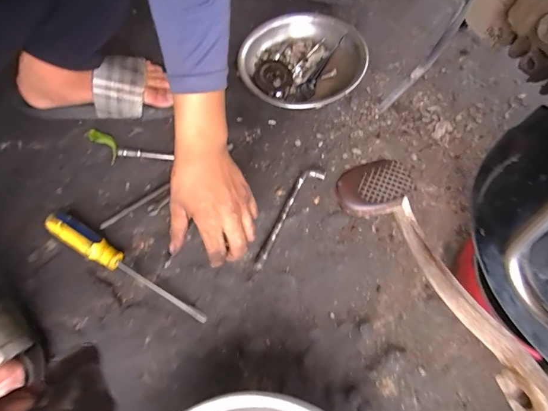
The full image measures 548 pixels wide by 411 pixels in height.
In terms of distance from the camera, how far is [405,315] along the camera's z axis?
1.433ft

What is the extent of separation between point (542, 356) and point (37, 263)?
0.549 metres

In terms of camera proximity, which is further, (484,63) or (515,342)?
(484,63)

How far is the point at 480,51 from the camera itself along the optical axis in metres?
0.628

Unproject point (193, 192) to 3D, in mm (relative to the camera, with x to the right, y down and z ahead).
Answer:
(-83, -13, 355)

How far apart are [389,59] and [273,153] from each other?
0.294 m

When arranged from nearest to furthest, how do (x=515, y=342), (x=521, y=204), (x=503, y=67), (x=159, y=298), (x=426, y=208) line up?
1. (x=521, y=204)
2. (x=515, y=342)
3. (x=159, y=298)
4. (x=426, y=208)
5. (x=503, y=67)

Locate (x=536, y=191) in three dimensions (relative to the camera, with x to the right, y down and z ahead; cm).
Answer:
(10.0, -0.5, 13.2)

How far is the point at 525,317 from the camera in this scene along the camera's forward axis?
0.159 meters

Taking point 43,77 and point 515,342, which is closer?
point 515,342

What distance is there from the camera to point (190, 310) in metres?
0.432

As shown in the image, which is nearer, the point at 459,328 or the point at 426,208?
the point at 459,328

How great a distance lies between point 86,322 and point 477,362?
481 millimetres

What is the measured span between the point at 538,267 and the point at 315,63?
53.7cm

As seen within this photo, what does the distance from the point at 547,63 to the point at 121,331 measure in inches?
19.09

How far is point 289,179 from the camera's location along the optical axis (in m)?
0.514

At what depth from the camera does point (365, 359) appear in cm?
41.1

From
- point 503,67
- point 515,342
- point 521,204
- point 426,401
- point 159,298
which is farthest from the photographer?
point 503,67

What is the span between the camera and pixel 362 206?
0.191 metres

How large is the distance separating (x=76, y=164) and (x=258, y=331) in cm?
38.5

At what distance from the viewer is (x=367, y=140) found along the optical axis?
0.540m

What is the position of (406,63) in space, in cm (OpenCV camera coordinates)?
(23.2, -24.9, 60.4)

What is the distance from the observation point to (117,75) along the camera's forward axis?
52.9 centimetres
